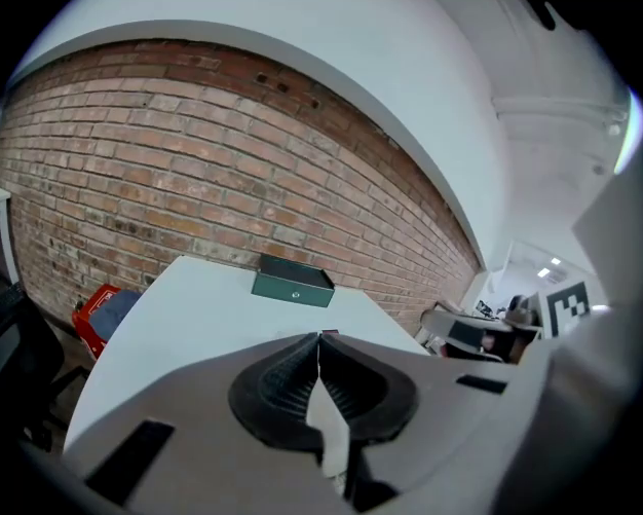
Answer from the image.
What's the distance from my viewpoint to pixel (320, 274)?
It's 22.2 inches away.

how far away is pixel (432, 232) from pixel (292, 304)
Around 39.3 inches, point to point.

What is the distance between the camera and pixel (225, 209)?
Close to 16.8 inches.

